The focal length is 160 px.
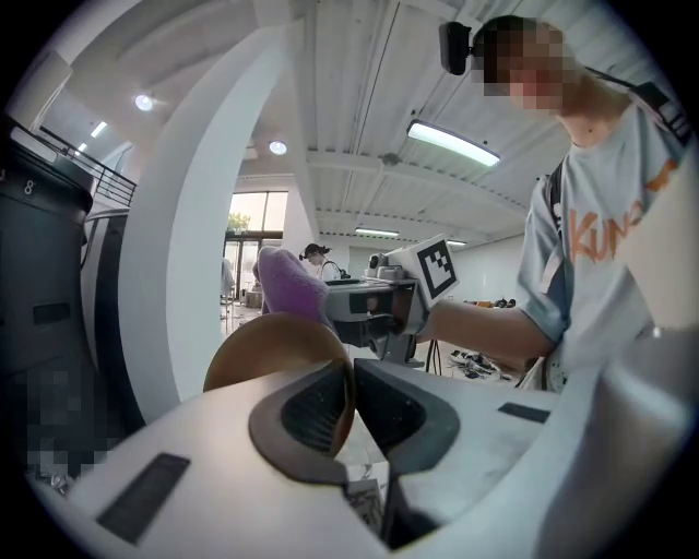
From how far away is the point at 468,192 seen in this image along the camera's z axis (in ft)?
7.225

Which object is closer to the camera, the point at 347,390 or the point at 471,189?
the point at 347,390

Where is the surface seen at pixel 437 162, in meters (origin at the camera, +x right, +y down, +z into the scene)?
(1.269, -1.641, 1.865)

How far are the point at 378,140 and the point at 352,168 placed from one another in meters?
0.497

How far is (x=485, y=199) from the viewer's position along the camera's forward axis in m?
2.258

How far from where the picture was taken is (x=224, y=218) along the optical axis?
1.388ft

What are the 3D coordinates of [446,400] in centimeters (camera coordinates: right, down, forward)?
(4.1, 5.0, 5.3)

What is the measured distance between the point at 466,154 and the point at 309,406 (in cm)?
231.6

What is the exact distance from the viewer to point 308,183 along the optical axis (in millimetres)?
2235

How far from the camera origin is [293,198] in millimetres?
4718

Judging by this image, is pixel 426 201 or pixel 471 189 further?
pixel 426 201

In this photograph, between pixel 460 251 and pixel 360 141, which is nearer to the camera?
pixel 360 141

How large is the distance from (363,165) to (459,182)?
163.4 centimetres

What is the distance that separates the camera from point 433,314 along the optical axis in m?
0.201

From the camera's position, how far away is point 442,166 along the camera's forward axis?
1926mm

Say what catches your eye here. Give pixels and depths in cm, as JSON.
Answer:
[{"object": "bowl", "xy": [273, 343], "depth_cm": 11.6}, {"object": "cloth", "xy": [287, 287], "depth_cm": 12.3}]

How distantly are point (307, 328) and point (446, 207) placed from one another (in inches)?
156.72

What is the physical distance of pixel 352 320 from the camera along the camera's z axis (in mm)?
151
